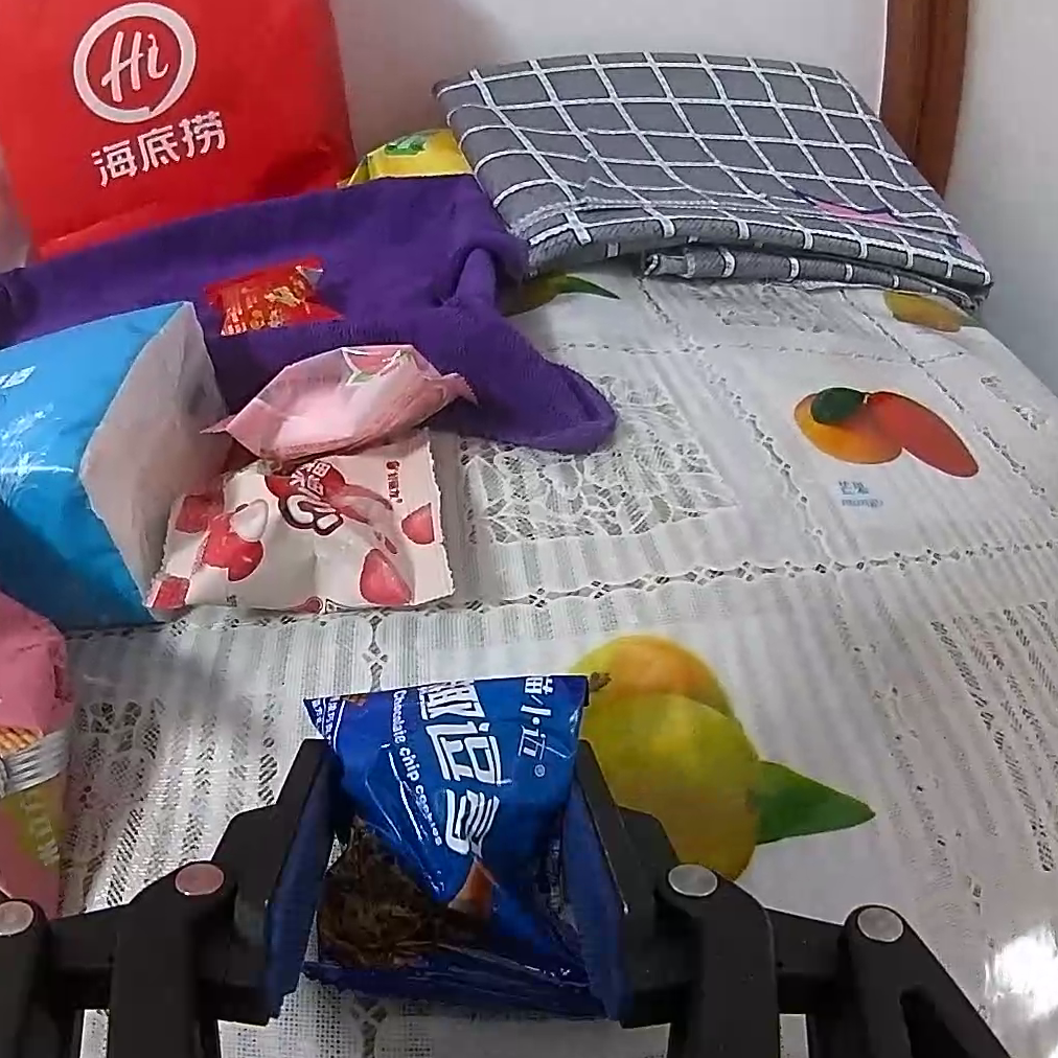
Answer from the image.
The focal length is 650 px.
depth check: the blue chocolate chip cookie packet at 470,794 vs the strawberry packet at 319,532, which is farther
the strawberry packet
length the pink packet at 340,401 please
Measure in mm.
67 millimetres
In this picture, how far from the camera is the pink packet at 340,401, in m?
0.171 metres
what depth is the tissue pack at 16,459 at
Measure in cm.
12.6 centimetres
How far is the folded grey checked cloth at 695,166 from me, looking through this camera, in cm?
30.4 centimetres
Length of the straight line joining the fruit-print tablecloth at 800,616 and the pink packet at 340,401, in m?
0.135 metres
